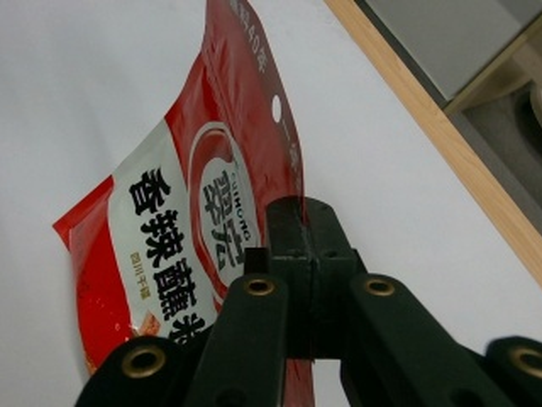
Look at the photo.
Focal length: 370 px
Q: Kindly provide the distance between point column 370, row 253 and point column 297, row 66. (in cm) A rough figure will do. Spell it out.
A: twenty-three centimetres
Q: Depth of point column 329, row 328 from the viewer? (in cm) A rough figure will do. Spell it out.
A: eight centimetres
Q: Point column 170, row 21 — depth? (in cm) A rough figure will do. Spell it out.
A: thirty-nine centimetres
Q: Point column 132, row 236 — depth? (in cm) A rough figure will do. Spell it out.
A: twenty-one centimetres
